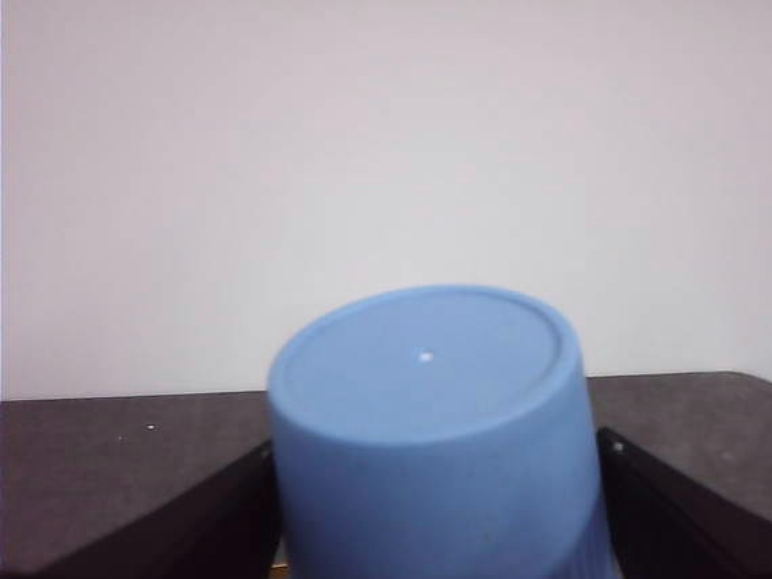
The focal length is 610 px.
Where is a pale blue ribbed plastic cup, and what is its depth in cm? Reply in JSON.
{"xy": [435, 441], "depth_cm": 9.1}
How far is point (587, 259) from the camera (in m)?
0.699
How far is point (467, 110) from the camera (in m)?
0.596
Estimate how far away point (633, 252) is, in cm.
70.7
